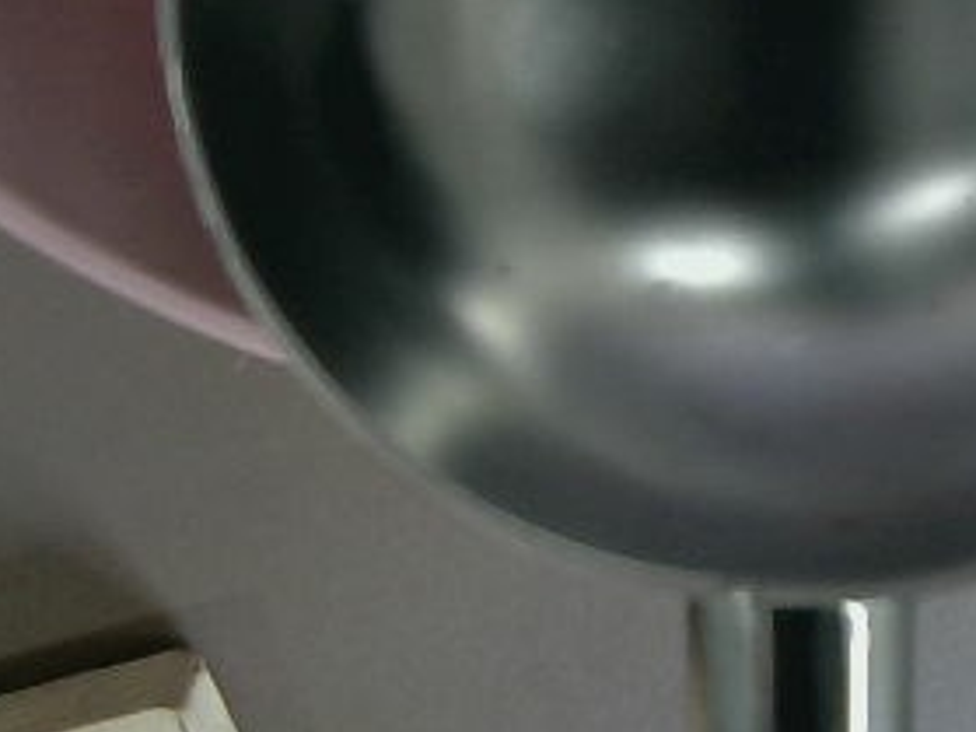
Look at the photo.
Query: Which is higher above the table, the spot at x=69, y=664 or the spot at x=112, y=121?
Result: spot at x=112, y=121
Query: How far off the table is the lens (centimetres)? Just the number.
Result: 22.7
